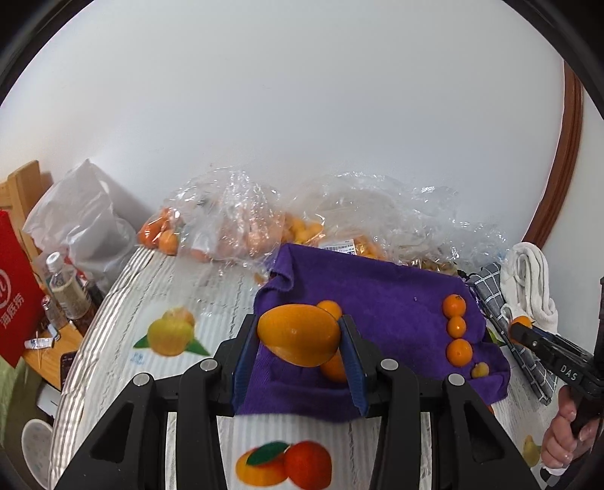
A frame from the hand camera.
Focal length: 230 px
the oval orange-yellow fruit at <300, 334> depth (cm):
10.0
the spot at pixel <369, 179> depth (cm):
35.8
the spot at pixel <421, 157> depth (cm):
35.6
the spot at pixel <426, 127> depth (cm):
32.0
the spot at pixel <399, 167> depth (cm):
37.0
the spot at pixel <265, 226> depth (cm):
31.9
